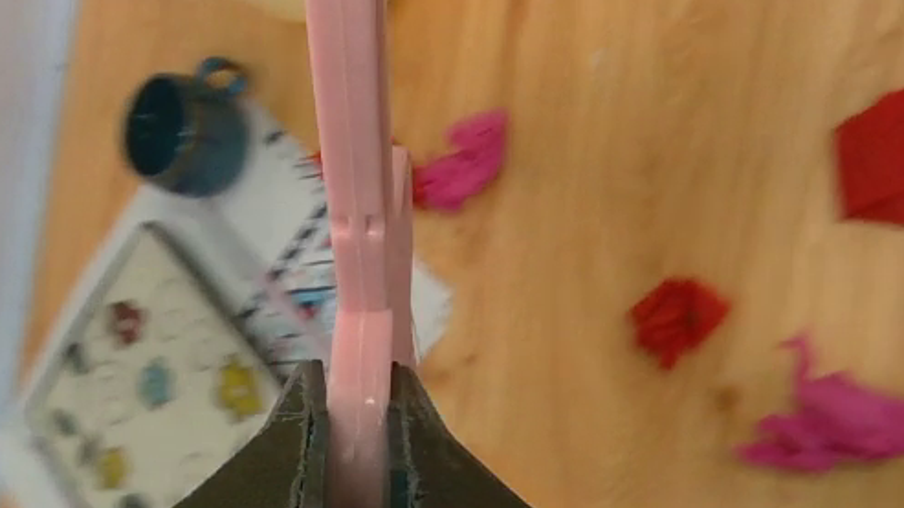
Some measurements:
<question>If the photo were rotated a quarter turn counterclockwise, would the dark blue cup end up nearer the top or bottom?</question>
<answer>bottom</answer>
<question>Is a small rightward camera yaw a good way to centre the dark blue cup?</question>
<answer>no</answer>
